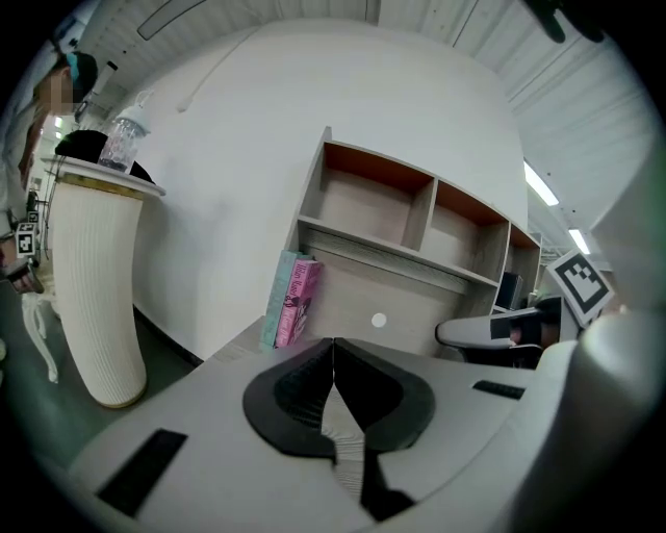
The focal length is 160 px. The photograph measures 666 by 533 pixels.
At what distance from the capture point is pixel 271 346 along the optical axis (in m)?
0.329

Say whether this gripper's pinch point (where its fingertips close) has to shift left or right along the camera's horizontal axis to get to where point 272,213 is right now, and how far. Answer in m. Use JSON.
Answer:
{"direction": "left", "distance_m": 0.209}

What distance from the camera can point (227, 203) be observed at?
488mm

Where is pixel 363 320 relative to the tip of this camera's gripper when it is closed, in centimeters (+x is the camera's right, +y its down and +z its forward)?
(9.1, 13.5, 38.1)

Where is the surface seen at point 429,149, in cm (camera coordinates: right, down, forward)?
(35.0, -41.4, 44.8)

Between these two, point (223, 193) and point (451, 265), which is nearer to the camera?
point (451, 265)

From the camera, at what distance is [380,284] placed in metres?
0.484

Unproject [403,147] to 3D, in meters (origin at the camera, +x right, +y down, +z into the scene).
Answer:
(0.244, -0.405, 0.452)

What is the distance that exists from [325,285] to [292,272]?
0.188 meters

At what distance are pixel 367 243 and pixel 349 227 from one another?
0.354ft

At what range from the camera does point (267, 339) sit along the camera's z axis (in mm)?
329

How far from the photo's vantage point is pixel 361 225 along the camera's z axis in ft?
1.581

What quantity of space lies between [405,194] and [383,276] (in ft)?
0.931

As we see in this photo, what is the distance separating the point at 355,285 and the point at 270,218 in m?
0.353

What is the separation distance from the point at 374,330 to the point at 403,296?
0.149 metres

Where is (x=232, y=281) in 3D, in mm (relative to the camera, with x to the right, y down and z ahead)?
(-356, 67, 499)

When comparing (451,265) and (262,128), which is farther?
(262,128)

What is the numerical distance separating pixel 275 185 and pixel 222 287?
410 mm

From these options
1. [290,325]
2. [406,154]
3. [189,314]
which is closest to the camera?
[290,325]

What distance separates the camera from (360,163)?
1.314 ft

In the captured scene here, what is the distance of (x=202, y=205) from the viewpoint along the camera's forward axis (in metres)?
0.492

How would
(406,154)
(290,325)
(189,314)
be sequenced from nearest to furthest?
(290,325), (406,154), (189,314)

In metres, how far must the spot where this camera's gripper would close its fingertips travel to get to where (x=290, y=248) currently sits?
0.293

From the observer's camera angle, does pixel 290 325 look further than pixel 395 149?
No

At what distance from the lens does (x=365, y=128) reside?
1.488 feet

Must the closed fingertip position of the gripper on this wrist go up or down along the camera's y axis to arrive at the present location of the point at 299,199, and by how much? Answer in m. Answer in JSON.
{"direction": "up", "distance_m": 0.202}

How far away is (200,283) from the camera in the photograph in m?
0.506
